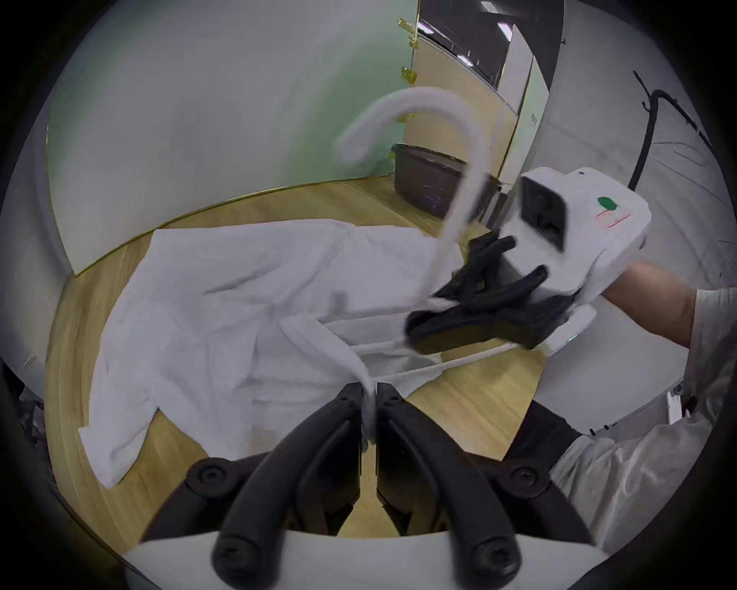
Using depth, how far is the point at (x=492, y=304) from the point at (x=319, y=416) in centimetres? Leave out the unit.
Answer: 11.3
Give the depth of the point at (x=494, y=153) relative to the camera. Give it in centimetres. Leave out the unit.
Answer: 132.6
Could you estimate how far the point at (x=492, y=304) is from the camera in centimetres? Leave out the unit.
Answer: 12.0
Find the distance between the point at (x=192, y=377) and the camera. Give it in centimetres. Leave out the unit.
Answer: 17.4
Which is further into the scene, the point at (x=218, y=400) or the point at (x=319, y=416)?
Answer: point at (x=218, y=400)
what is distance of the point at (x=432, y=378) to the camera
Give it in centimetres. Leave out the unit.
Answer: 24.0
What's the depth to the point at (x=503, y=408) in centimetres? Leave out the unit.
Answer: 22.2
